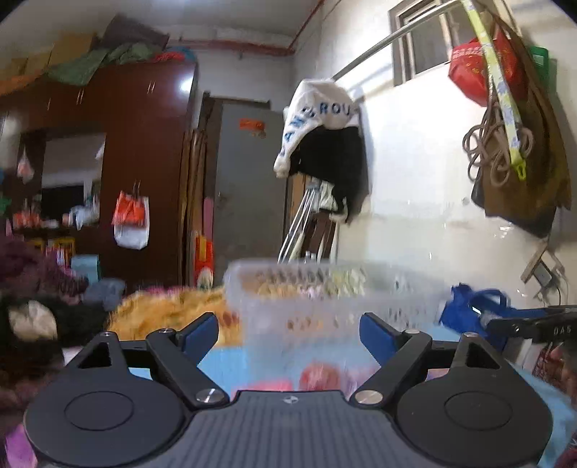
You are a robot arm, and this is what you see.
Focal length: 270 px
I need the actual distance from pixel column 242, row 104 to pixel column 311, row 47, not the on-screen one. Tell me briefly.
~3.1 feet
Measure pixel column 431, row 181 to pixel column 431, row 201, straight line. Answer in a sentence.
It's about 0.3 feet.
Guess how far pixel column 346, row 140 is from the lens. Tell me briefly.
About 4.5 feet from the camera.
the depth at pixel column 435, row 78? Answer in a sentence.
It's about 2.7 feet away.
